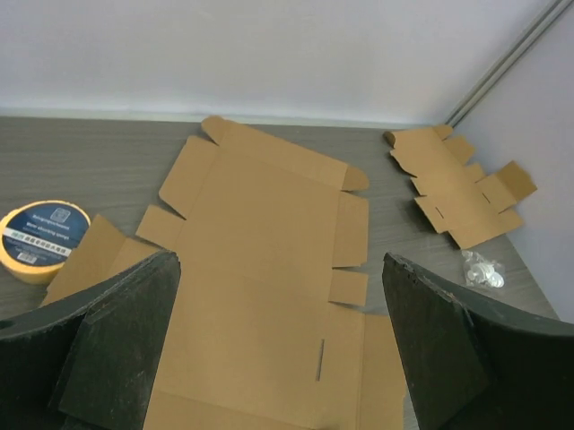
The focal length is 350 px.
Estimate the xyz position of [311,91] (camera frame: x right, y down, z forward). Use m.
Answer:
(0.051, -0.268, 0.752)

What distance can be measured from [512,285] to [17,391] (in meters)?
0.838

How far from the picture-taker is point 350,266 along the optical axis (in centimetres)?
61.3

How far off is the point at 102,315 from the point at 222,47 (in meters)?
0.614

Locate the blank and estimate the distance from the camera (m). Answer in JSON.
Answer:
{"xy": [269, 260], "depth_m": 0.570}

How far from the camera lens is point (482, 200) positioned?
840 mm

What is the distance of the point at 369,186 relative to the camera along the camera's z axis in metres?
0.736

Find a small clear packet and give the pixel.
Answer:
[482,269]

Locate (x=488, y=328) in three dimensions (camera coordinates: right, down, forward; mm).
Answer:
(42, 23, 73)

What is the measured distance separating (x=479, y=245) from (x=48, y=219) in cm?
78.2

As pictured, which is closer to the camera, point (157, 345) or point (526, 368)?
point (526, 368)

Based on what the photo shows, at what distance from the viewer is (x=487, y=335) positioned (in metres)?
0.073

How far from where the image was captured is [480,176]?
2.861 feet

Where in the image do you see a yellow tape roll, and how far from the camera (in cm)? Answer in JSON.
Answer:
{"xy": [40, 237], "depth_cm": 43.7}

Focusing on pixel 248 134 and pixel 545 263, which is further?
pixel 545 263

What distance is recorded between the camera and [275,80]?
0.698m

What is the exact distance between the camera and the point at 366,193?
0.724 m

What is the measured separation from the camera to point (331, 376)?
501 millimetres

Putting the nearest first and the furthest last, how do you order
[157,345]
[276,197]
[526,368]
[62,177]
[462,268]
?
1. [526,368]
2. [157,345]
3. [62,177]
4. [276,197]
5. [462,268]

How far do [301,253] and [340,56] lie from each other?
0.400 m
